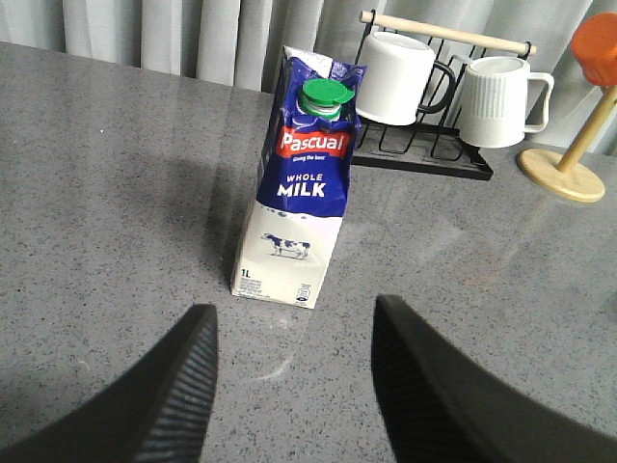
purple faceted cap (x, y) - no purple faceted cap visible
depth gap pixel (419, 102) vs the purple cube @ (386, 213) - no purple cube in this image
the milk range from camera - 13.3 in
